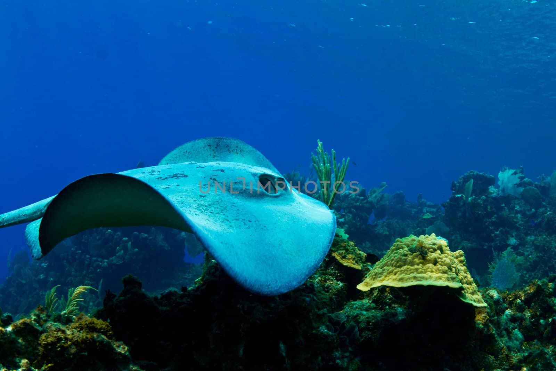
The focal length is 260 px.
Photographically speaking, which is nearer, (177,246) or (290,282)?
(290,282)

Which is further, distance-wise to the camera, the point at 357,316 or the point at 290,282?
the point at 357,316

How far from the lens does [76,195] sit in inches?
64.7

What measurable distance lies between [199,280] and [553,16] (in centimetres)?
3790

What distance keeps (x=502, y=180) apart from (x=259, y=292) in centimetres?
2110

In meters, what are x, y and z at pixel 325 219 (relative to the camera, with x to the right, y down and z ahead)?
(0.44, 0.32, 2.41)

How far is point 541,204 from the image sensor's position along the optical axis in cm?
1395

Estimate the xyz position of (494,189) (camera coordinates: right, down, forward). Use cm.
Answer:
(1130, 19, 1355)

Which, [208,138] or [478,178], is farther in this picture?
[478,178]

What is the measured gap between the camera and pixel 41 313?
1.88 metres

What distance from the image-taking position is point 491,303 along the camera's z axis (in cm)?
308

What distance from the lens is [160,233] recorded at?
41.1ft

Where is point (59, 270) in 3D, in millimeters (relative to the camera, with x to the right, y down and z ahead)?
(-10183, 3984, 12133)

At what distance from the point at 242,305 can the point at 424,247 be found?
2001 millimetres

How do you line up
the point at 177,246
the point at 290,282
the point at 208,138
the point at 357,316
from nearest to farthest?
the point at 290,282, the point at 357,316, the point at 208,138, the point at 177,246

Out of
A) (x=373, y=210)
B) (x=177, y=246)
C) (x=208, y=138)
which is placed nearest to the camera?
(x=208, y=138)

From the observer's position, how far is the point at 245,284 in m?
1.45

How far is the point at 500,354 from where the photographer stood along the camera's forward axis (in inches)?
104

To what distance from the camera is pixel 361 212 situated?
13117 millimetres

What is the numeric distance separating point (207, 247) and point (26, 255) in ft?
81.1

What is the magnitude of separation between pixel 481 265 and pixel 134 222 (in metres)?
12.8

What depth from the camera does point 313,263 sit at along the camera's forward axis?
1768 millimetres

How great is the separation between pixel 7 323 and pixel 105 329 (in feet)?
2.46
